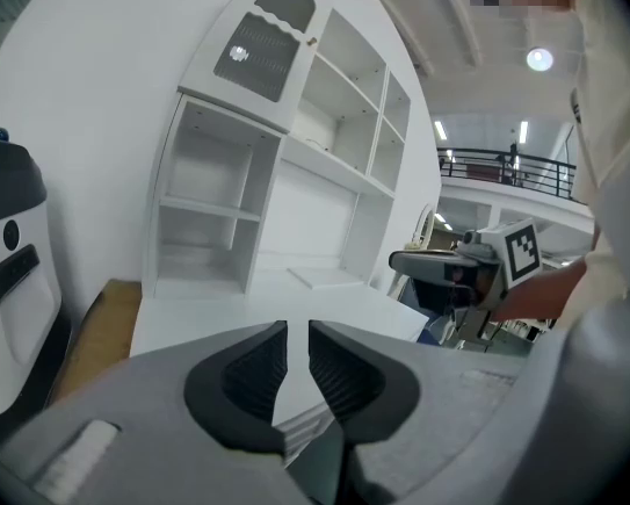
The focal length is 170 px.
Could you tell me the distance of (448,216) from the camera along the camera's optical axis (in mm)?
5373

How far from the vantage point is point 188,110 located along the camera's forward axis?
0.937 ft

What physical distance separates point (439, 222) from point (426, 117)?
17.495 ft

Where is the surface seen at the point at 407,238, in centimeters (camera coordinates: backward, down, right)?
(-185.5, -14.3, 104.5)

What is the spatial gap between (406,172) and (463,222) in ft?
18.303

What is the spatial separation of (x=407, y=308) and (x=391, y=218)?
0.483 m

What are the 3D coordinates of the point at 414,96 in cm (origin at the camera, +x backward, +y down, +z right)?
(-122.6, -150.8, 102.3)

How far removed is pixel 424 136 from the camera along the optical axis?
152.6 cm

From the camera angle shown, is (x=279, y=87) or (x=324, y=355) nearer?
(x=324, y=355)

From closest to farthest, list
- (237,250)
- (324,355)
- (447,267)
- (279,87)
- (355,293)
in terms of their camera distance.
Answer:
(324,355)
(447,267)
(279,87)
(237,250)
(355,293)

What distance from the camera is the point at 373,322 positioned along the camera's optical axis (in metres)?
0.599

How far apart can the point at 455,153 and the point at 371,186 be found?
512.3 centimetres

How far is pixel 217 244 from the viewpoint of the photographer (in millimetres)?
627

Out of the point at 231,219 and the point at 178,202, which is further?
the point at 231,219

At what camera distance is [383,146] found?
912 millimetres

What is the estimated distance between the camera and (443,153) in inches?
152.30

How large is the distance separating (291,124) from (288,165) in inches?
12.33

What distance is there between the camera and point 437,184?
2.247 m

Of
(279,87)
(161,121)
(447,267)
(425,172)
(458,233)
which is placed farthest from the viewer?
(458,233)

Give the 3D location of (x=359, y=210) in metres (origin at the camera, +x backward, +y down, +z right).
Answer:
(-1.053, -0.257, 0.275)

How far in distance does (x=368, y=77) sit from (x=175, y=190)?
1059 millimetres

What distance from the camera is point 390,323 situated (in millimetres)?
619

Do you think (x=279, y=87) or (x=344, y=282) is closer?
(x=279, y=87)
